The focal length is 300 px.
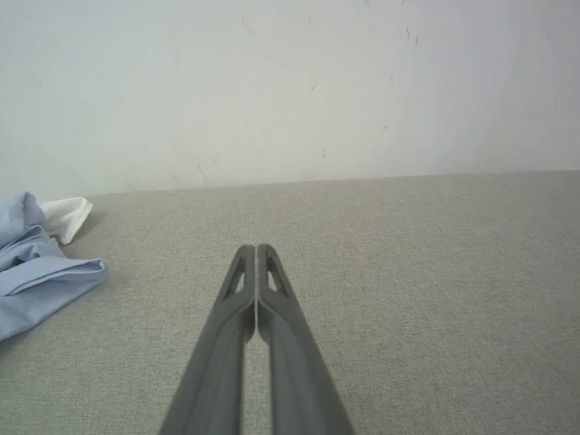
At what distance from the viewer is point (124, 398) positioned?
0.673 feet

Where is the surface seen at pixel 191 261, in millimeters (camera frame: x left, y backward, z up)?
(109, -319, -49)

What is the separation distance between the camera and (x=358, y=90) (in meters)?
0.579

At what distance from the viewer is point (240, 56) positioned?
0.525 metres

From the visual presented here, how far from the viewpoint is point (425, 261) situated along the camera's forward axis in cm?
31.9

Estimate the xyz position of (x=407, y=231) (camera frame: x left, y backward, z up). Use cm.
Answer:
(-14.1, -36.6, -1.7)

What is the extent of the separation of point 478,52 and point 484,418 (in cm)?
60.7

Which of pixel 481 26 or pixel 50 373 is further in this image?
pixel 481 26

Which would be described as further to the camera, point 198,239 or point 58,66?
point 58,66

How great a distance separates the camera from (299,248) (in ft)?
1.105

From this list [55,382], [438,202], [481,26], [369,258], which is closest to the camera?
[55,382]

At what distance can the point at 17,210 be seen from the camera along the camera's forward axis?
30.1 cm

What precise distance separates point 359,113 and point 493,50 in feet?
0.855

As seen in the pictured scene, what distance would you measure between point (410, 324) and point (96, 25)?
0.634 m

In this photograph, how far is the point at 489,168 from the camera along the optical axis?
0.701 m

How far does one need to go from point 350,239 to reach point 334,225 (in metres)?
0.033

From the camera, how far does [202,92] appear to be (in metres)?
0.551

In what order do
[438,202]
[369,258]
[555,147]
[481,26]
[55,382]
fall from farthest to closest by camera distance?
[555,147]
[481,26]
[438,202]
[369,258]
[55,382]

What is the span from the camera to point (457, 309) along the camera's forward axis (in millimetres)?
270

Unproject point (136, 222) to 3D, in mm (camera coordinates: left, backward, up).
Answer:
(214, -397, -6)

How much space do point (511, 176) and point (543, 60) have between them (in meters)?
0.269

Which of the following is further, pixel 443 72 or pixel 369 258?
pixel 443 72

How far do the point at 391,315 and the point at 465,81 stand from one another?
21.06 inches
